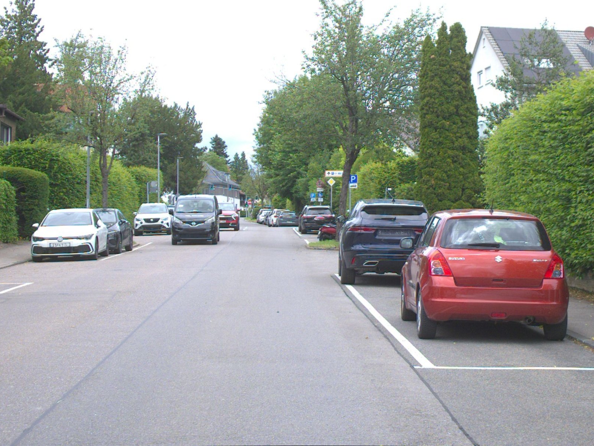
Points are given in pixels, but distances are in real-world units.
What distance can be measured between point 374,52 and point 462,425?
123 ft

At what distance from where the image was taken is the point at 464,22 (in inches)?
1688

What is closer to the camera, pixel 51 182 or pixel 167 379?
pixel 167 379

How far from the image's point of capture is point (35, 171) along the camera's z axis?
48545 millimetres

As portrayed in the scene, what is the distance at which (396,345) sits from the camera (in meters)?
13.9

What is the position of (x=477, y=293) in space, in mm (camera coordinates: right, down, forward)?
(1990, 773, 14008)

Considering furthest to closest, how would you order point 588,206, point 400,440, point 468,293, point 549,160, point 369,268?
1. point 369,268
2. point 549,160
3. point 588,206
4. point 468,293
5. point 400,440

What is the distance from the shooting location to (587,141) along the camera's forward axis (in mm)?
19152

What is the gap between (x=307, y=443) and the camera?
8280mm

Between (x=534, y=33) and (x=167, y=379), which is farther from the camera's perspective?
(x=534, y=33)

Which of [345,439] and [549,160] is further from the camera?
[549,160]

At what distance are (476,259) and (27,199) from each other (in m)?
34.7

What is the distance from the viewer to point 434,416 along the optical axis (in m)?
9.42

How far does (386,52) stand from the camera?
149 ft

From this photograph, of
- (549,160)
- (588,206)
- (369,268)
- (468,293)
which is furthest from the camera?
(369,268)

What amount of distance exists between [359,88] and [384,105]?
4.81 feet

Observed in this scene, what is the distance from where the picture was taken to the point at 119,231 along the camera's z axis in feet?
129

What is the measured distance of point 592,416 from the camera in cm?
944

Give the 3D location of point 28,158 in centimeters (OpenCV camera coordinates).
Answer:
(-1205, -287, 5706)

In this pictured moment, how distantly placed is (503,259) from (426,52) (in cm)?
3367

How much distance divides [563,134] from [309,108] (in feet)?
86.1

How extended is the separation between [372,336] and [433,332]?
85 cm

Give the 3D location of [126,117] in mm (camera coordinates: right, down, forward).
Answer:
(-6435, -3962, 48157)
